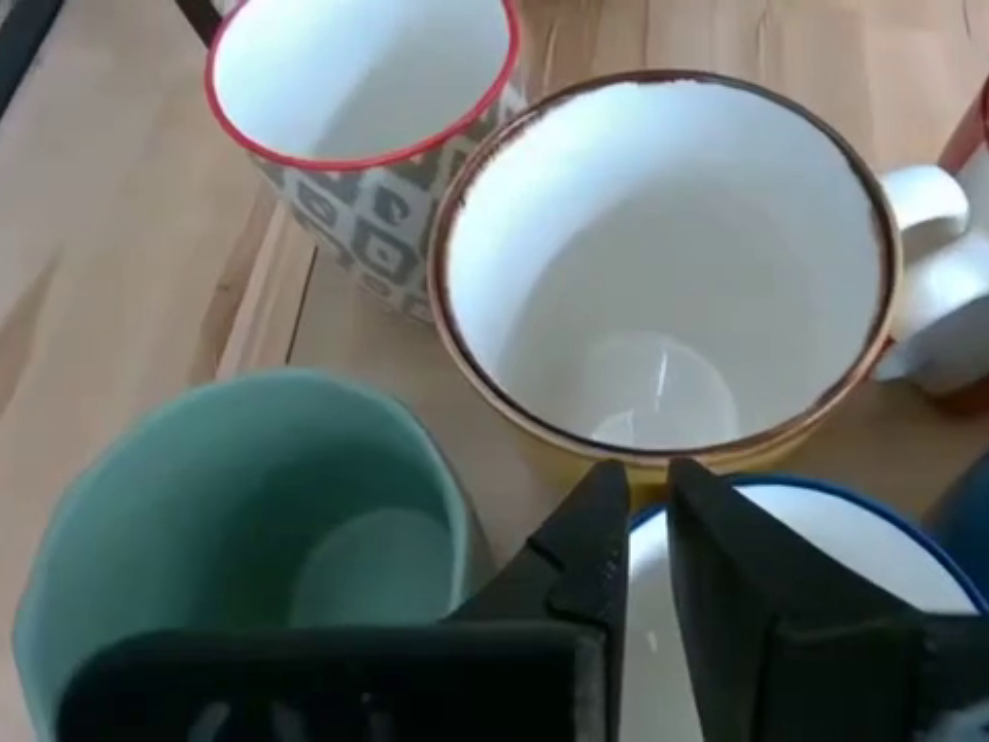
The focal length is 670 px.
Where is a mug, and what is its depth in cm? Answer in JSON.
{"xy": [270, 514], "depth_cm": 19.3}
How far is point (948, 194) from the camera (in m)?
0.163
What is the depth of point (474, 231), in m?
0.151
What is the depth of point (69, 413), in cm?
30.4
